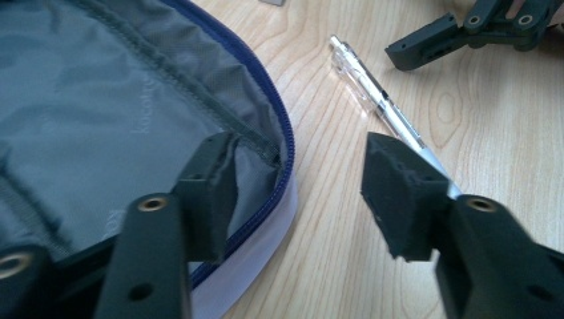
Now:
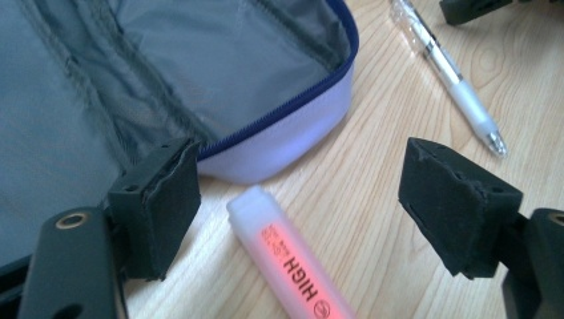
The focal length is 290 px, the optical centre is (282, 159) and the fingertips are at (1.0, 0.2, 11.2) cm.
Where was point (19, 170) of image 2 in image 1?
out of view
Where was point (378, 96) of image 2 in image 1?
[330, 178]
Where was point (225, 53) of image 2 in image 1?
[131, 155]
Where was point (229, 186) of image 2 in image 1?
out of view
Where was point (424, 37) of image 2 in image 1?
[375, 94]
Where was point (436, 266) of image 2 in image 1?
out of view
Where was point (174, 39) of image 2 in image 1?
[59, 144]
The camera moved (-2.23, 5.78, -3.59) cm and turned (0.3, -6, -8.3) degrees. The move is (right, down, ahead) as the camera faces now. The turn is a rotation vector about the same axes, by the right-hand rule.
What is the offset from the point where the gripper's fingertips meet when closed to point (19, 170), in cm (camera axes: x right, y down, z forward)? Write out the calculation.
In image 1: out of view, so can't triangulate
Depth by eye: about 13.2 cm
Right of the camera = (x - centre x) * depth / focal length = (19 - 282) * 13.2 / 290 = -12.0 cm
Down from the camera = (y - centre y) * depth / focal length = (170 - 159) * 13.2 / 290 = 0.5 cm
Offset = (right, down, depth) - fingertips = (-12.0, 0.5, 13.2) - (1.0, 0.2, 11.2) = (-13.0, 0.3, 2.0) cm
If I closed now, would that point be between the fingertips? no
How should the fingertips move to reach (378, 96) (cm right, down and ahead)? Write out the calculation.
In image 1: (330, 178)
Lens distortion: small
Without the rotation = (330, 178) rotated by (-0.3, 6, 8.3) degrees = (358, 189)
Parallax in y = 189 - 96 = 93 px
Pixels from centre = 189 - 159 = 30 px
Depth = (focal length * move down - pixels from centre * move ahead) / parallax = (290 * 5.78 - 30 * (-3.59)) / 93 = (1676.2 - (-107.7)) / 93 = 1783.9 / 93 = 19.2 cm
Right of the camera = (x - centre x) * depth / focal length = (378 - 282) * 19.2 / 290 = 6.4 cm
Down from the camera = (y - centre y) * depth / focal length = (96 - 159) * 19.2 / 290 = -4.2 cm
Offset = (right, down, depth) - fingertips = (6.4, -4.2, 19.2) - (1.0, 0.2, 11.2) = (5.4, -4.4, 8.0) cm
If I closed now, would that point be between the fingertips? no
